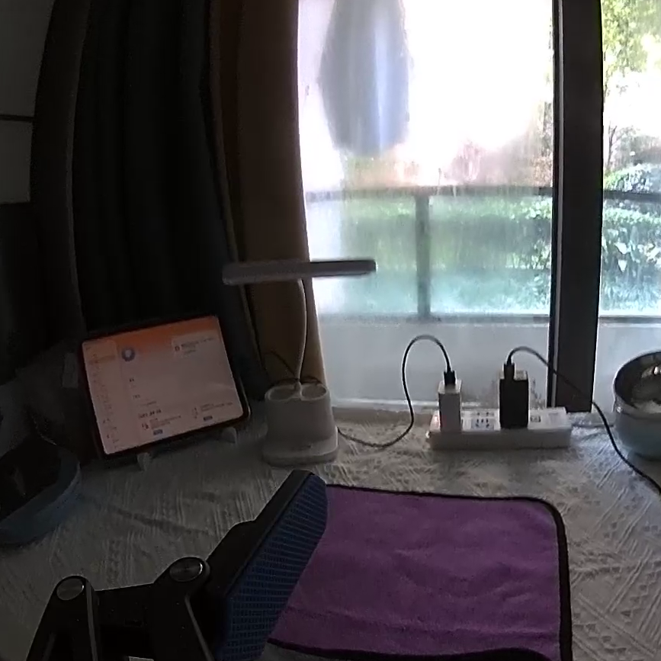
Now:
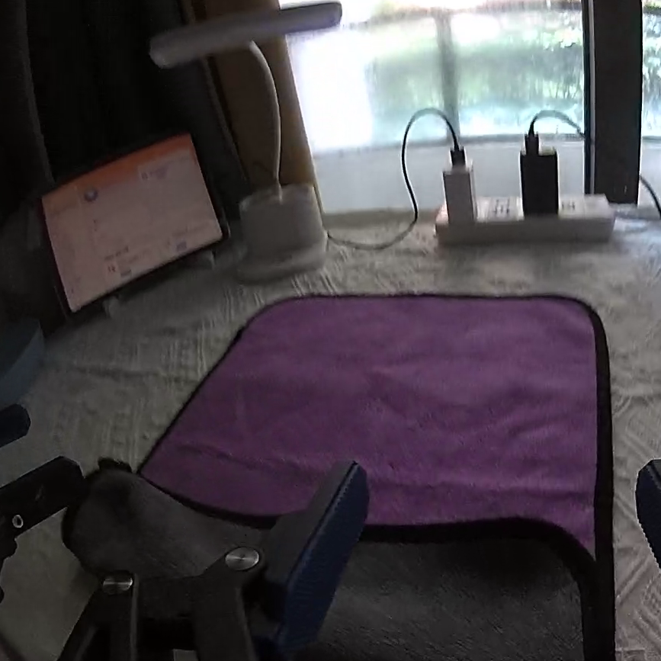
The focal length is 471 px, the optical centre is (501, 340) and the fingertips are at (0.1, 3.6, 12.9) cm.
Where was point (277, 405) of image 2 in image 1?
[325, 574]
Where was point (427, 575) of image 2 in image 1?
out of view
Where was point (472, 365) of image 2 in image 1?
[469, 551]
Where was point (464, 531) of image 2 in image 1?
[475, 657]
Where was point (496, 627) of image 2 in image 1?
out of view
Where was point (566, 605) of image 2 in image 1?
out of view
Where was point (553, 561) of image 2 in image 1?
out of view
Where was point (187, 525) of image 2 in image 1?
[272, 654]
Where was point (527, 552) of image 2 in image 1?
out of view
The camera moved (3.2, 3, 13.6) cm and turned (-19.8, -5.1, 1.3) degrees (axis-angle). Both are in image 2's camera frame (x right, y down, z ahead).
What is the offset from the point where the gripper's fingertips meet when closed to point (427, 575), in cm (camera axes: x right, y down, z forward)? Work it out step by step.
Same point in image 1: out of view, so can't triangulate
Depth by eye ≈ 18.8 cm
Right of the camera ≈ -3.3 cm
Down from the camera ≈ 10.4 cm
Offset = (right, down, depth) - fingertips = (-3.3, 10.4, 18.8) - (0.1, 3.6, 12.9) = (-3.4, 6.8, 5.9) cm
Would the fingertips close on that exact spot? no
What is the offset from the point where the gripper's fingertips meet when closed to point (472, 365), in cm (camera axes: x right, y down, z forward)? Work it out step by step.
Same point in image 1: (469, 551)
Lens distortion: large, but it has little effect on this depth
Without the rotation = (469, 551) rotated by (19.8, 5.1, -1.3) degrees = (515, 376)
Disparity in x = 515 - 472 = 43 px
Pixels from centre = 515 - 501 = 14 px
Depth = (focal length * move right - pixels from centre * move ahead) / disparity = (471 * 3.2 - 14 * 13.6) / 43 = (1507.2 - 190.4) / 43 = 1316.8 / 43 = 30.6 cm
Right of the camera = (x - centre x) * depth / focal length = (472 - 501) * 30.6 / 471 = -1.9 cm
Down from the camera = (y - centre y) * depth / focal length = (365 - 340) * 30.6 / 471 = 1.6 cm
Offset = (right, down, depth) - fingertips = (-1.9, 1.6, 30.6) - (0.1, 3.6, 12.9) = (-2.0, -2.0, 17.7) cm
Would the fingertips close on that exact spot? no
